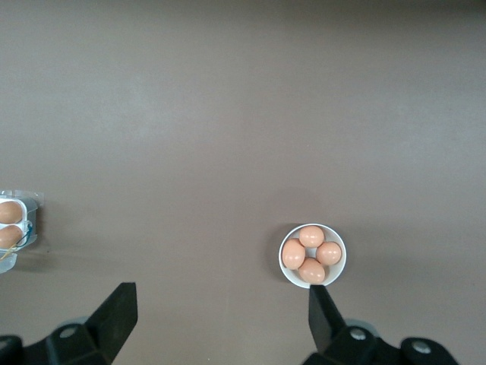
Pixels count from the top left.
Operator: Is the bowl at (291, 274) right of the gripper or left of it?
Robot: right
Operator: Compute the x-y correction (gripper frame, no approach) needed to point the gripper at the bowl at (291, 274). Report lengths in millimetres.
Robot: right 99, down 147
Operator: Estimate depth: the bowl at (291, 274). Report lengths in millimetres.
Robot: 531
